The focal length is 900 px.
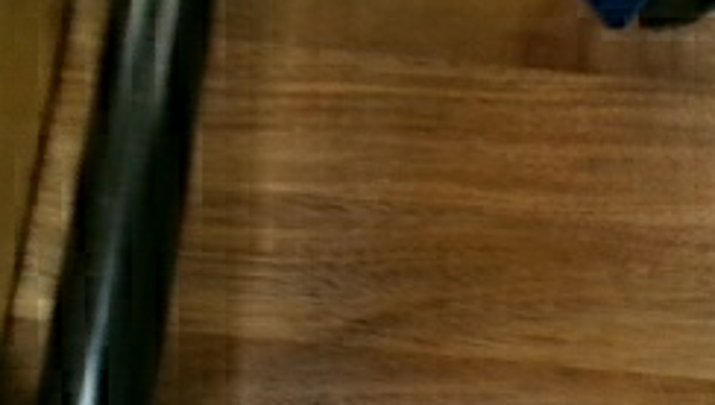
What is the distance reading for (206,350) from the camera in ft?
0.812

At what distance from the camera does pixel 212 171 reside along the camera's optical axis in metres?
0.262

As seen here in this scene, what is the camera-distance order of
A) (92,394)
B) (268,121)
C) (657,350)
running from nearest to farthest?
(92,394) < (657,350) < (268,121)

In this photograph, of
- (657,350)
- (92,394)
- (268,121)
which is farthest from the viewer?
(268,121)

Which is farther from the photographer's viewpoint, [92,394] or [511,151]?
[511,151]

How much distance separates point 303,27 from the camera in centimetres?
27.3

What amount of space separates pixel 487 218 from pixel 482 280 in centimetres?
1.8

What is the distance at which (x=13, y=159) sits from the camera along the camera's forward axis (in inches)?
9.76

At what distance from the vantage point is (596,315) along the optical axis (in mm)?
241

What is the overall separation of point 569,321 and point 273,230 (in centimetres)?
8.6

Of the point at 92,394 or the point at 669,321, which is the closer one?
the point at 92,394

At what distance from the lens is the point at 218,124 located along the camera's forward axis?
0.267m

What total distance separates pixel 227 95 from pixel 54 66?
0.048m

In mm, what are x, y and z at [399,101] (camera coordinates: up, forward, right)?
(29, 264, 12)

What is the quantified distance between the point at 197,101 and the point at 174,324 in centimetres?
7.7

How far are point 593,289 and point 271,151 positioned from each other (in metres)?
0.099

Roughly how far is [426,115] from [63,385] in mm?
129

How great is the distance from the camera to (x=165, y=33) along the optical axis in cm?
19.7

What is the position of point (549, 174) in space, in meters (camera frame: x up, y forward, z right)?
(0.008, 0.254, 0.055)

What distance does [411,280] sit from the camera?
24.8 cm

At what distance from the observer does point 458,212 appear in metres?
0.253

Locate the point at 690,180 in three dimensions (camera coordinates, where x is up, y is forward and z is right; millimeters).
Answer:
(7, 250, 95)
